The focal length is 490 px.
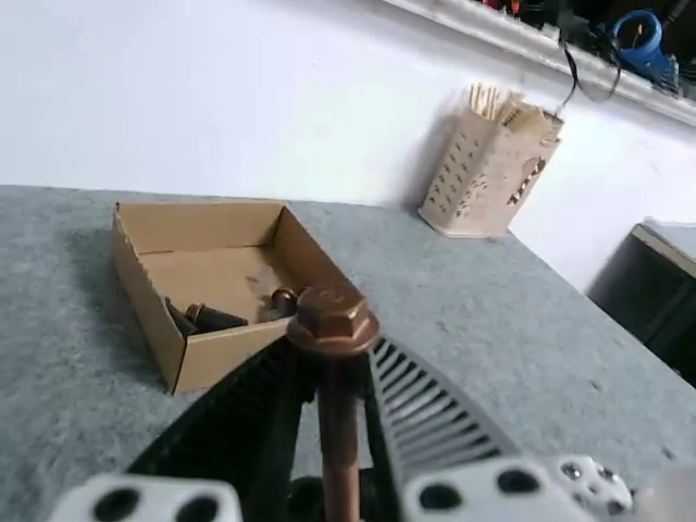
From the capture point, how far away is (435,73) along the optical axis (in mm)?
566

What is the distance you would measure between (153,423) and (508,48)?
1.743 ft

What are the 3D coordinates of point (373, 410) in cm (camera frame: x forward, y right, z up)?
(9.6, 0.5, -2.9)

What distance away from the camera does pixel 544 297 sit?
0.60 meters

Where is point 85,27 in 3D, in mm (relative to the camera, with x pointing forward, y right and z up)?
(384, -205, 183)

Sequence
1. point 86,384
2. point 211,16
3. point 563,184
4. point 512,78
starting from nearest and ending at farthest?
point 86,384 → point 211,16 → point 512,78 → point 563,184

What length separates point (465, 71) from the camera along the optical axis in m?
0.58

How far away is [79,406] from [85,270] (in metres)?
0.13

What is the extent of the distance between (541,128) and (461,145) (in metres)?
0.09

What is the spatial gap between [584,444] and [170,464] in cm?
41.3

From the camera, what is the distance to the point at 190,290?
394mm

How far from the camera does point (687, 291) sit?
97.6cm

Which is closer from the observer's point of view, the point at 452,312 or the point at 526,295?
the point at 452,312

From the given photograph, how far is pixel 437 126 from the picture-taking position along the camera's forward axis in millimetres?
618

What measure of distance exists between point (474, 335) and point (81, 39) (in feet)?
1.40

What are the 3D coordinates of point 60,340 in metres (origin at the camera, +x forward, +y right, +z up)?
(0.314, -0.183, -0.051)

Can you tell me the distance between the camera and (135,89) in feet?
1.41

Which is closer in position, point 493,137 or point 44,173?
point 44,173

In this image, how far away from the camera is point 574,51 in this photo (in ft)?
1.97

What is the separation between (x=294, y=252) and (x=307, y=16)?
22.2cm

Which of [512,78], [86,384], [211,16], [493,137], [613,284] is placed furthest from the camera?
[613,284]

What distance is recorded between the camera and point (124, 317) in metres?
0.35

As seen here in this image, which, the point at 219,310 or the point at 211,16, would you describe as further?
the point at 211,16
